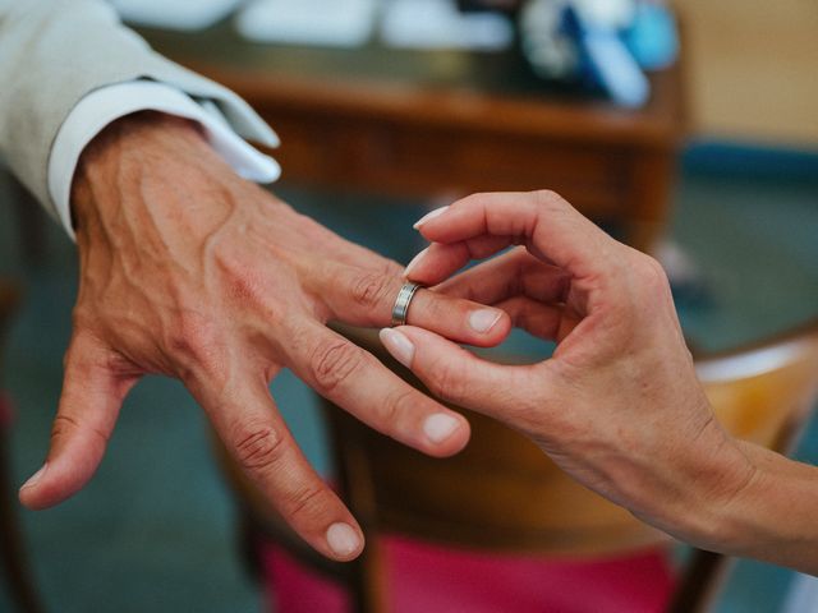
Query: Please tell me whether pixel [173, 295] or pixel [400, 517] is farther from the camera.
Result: pixel [400, 517]
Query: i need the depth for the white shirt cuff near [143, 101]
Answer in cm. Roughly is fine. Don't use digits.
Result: fifty-two centimetres
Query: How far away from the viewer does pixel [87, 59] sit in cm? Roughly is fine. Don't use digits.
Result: fifty-three centimetres
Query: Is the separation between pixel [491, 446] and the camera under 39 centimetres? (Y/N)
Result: N
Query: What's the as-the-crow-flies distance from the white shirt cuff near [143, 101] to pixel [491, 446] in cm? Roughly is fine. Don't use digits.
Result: nineteen centimetres
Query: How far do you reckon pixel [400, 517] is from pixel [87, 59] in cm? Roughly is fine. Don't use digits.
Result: twenty-three centimetres
